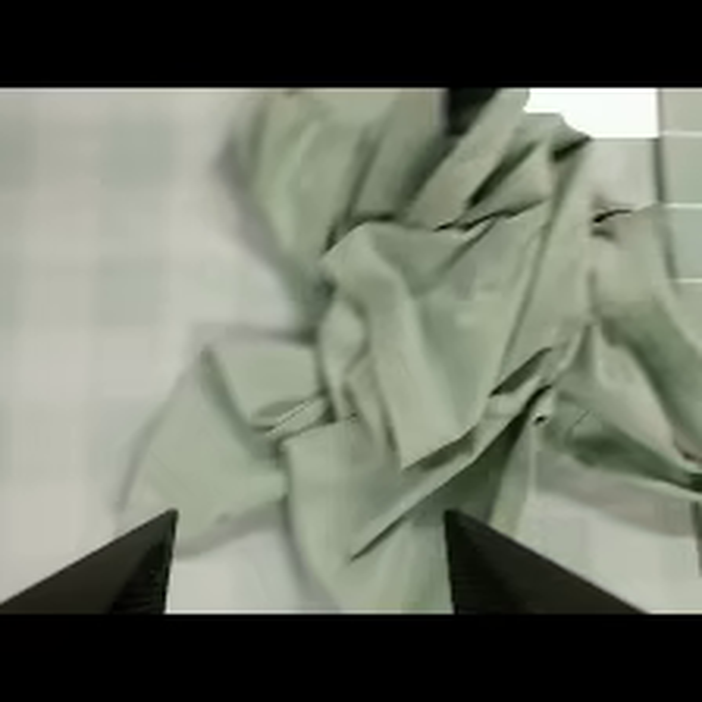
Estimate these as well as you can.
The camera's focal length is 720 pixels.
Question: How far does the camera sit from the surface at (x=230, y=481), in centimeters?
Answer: 39.3

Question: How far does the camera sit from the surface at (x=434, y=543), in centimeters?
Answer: 39.0

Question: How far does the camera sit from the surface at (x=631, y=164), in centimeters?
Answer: 44.6

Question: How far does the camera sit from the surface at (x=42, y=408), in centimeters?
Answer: 39.1

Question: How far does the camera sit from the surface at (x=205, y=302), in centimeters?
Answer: 40.9

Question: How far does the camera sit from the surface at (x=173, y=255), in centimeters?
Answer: 41.1

